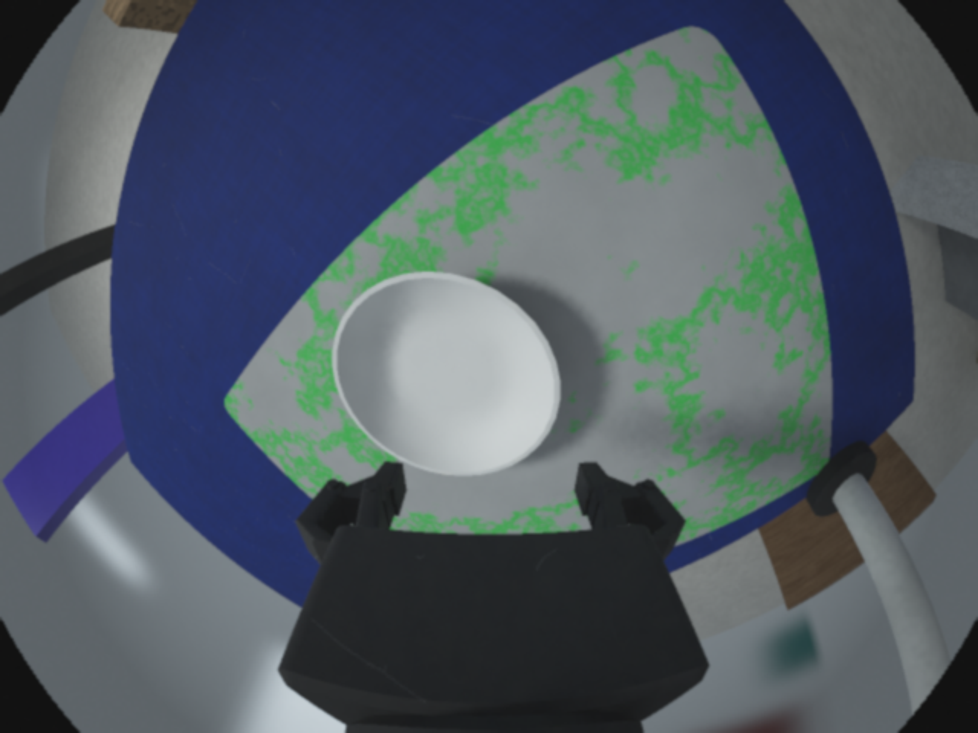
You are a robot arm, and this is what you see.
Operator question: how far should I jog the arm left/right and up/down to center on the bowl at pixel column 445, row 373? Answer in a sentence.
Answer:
Shift it 27 mm left and 12 mm up.
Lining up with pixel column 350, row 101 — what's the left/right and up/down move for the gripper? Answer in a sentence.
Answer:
Shift it 76 mm left and 175 mm up.
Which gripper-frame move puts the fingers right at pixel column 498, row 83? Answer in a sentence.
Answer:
Go 4 mm right, 172 mm up and 58 mm forward.
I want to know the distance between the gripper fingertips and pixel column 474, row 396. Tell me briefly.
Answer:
Close to 84 mm.
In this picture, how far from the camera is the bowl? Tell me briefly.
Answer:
204 mm from the camera.
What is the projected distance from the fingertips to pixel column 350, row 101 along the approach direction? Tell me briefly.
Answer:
70 mm along the approach axis.
